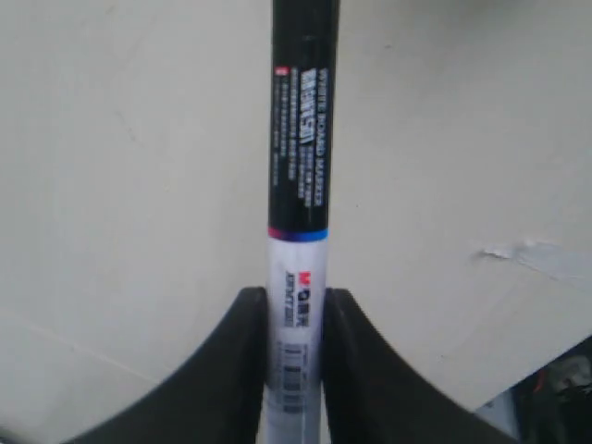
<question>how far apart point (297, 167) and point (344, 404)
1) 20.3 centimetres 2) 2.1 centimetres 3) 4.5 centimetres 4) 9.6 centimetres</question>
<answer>3) 4.5 centimetres</answer>
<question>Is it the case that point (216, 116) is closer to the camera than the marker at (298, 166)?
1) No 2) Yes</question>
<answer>1) No</answer>
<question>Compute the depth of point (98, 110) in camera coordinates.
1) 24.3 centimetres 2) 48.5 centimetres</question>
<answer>1) 24.3 centimetres</answer>
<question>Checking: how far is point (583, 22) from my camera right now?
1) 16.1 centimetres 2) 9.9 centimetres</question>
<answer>1) 16.1 centimetres</answer>
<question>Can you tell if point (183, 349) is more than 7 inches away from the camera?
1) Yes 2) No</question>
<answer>1) Yes</answer>
